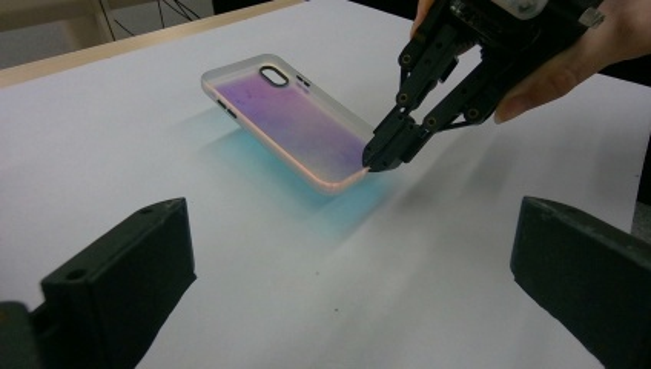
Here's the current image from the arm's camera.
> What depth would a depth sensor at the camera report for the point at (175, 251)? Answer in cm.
8.3 cm
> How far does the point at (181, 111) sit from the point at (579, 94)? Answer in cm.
44.8 cm
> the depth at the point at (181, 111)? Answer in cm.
31.0 cm
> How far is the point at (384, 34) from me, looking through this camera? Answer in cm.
48.5 cm
